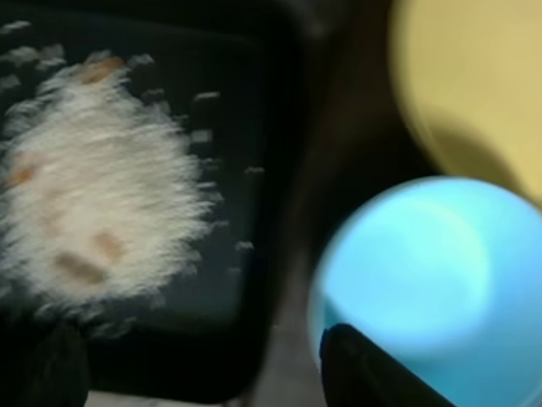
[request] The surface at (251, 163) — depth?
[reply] 25 cm.
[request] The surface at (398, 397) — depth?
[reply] 7 cm.
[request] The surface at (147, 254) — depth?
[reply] 24 cm.
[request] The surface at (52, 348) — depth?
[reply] 8 cm.
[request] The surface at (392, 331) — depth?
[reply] 27 cm.
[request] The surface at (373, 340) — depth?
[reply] 27 cm.
